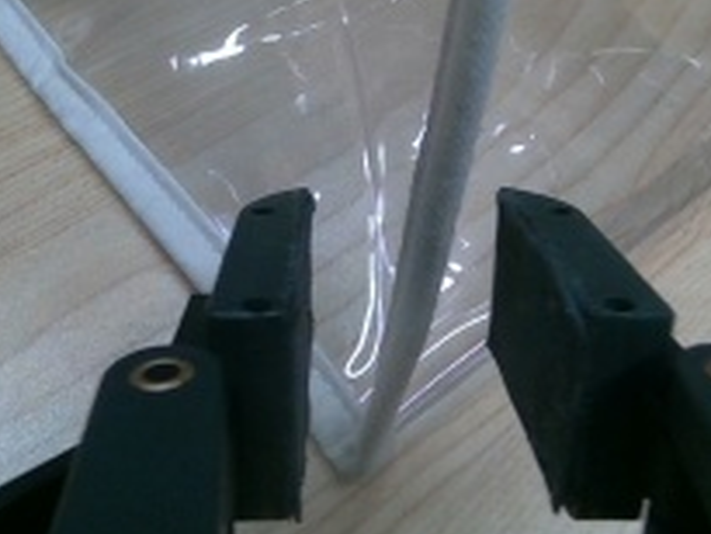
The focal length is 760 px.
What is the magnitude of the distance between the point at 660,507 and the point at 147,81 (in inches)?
5.60

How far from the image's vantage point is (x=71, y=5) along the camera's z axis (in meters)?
0.182

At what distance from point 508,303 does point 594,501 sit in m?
0.026

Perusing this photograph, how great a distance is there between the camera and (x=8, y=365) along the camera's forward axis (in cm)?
13.9

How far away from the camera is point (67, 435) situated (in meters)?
0.135

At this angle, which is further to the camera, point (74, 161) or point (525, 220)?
point (74, 161)

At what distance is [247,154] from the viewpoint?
0.167 m

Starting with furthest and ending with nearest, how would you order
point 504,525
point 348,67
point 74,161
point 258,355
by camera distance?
point 348,67
point 74,161
point 504,525
point 258,355

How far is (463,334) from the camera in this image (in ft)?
0.501

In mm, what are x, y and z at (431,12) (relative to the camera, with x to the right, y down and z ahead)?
(20, -68, 197)

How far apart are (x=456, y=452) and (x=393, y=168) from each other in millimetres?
64

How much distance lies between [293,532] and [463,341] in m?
0.049

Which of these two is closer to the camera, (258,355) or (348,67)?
(258,355)

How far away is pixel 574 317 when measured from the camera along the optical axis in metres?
0.077

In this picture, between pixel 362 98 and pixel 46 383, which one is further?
pixel 362 98

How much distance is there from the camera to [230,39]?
183mm

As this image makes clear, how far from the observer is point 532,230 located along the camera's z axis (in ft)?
0.301

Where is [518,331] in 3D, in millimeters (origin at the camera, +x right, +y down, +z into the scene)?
(20, 8, 94)

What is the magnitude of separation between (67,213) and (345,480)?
0.257ft

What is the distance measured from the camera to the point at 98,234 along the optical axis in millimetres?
154

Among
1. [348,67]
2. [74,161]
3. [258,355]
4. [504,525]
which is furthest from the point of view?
[348,67]

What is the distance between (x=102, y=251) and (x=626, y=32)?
0.148 meters

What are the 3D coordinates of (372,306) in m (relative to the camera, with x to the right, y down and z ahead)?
(0.003, 0.008, 0.153)
